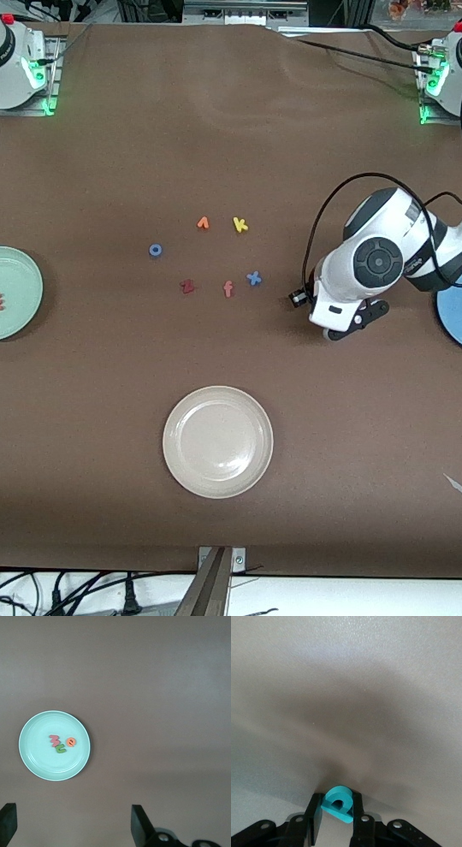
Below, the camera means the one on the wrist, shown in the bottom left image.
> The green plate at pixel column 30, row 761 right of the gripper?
No
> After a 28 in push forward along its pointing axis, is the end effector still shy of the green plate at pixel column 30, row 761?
No
